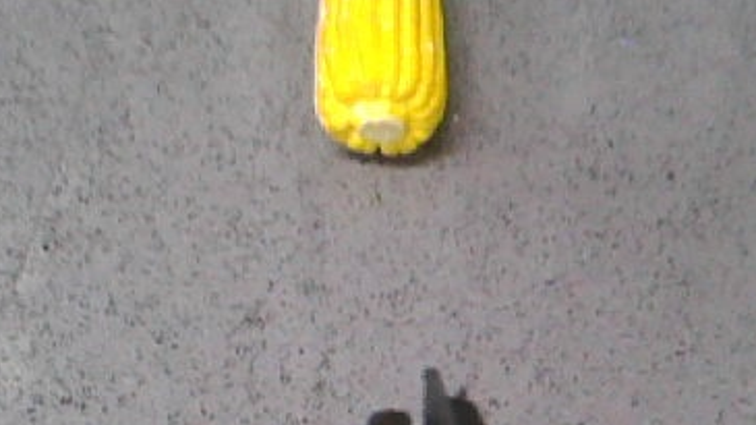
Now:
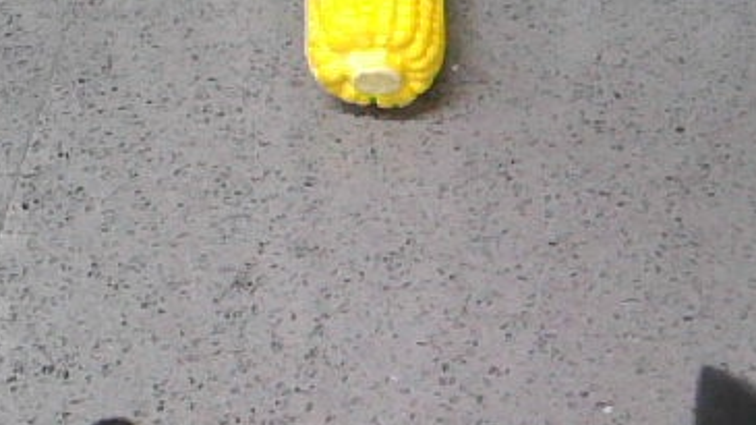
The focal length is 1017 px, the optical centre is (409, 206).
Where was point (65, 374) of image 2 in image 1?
[82, 405]
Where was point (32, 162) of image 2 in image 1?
[52, 206]
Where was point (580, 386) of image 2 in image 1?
[577, 417]
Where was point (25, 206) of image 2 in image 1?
[46, 247]
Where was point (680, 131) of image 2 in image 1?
[671, 177]
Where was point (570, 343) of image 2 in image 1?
[567, 376]
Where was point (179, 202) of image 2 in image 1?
[192, 243]
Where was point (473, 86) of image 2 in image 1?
[473, 134]
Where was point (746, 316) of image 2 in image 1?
[736, 351]
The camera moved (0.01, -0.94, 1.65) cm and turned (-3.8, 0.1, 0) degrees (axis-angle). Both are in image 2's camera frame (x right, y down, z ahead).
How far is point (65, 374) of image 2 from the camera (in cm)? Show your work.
In image 1: (82, 405)
Lens distortion: small
Corrected for the turn = (82, 405) rotated by (3.8, -0.1, 0) degrees = (84, 336)
Shift in y = 336 - 374 = -38 px
Pixels from centre = 336 - 206 = 130 px
Depth = (focal length * move down - pixels from centre * move ahead) / shift = (1017 * (-0.94) - 130 * 1.65) / (-38) = (-955.98 - 214.5) / (-38) = -1170.48 / (-38) = 30.8 cm
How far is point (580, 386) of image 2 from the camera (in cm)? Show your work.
In image 1: (577, 417)
Lens distortion: small
Corrected for the turn = (577, 417) rotated by (3.8, -0.1, 0) degrees = (573, 347)
Shift in y = 347 - 386 = -39 px
Pixels from centre = 347 - 206 = 141 px
Depth = (focal length * move down - pixels from centre * move ahead) / shift = (1017 * (-0.94) - 141 * 1.65) / (-39) = (-955.98 - 232.65) / (-39) = -1188.63 / (-39) = 30.5 cm
